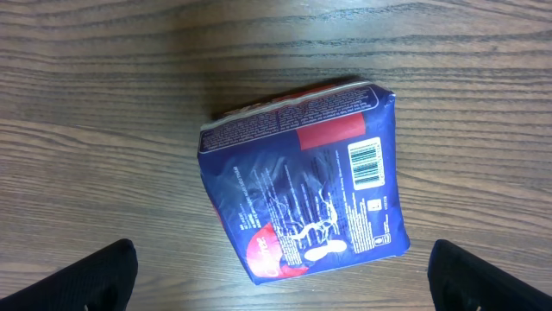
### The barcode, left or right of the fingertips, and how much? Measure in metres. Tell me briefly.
It's 0.051 metres to the right.

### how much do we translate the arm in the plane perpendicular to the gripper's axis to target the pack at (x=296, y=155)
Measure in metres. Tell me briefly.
Just 0.012 metres to the right and 0.002 metres up.

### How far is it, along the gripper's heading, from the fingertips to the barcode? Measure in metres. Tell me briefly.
The barcode is 0.074 metres ahead.

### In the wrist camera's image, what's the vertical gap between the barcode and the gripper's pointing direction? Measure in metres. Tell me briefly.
I'd say 0.005 metres up.

